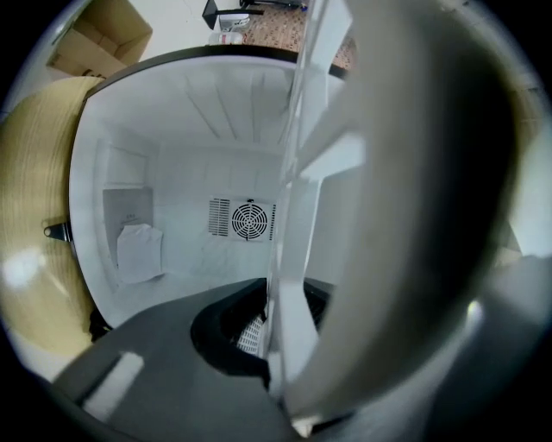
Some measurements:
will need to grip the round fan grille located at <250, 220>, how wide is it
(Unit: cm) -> 7.5
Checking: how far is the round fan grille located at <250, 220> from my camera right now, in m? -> 0.258
